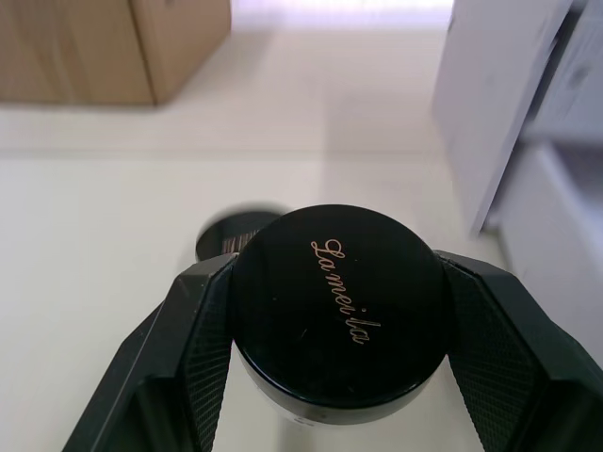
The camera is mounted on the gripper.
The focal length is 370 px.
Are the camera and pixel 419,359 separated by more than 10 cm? no
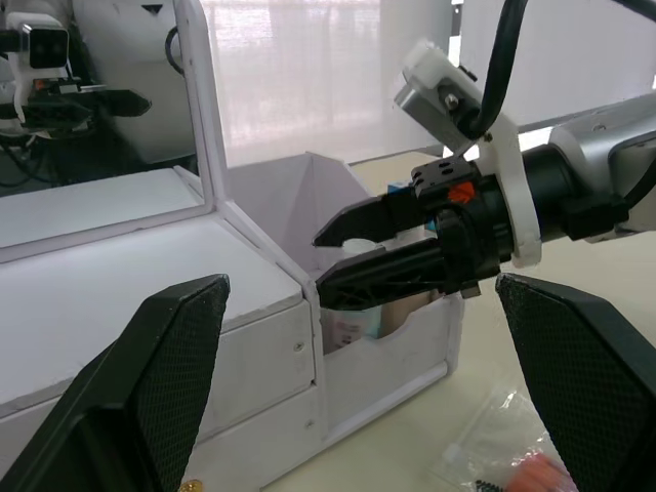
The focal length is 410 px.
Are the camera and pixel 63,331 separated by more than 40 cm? no
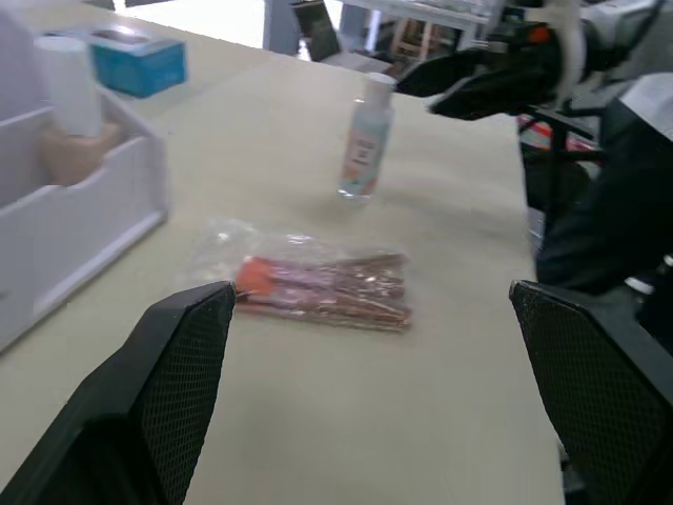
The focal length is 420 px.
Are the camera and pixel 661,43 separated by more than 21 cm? yes
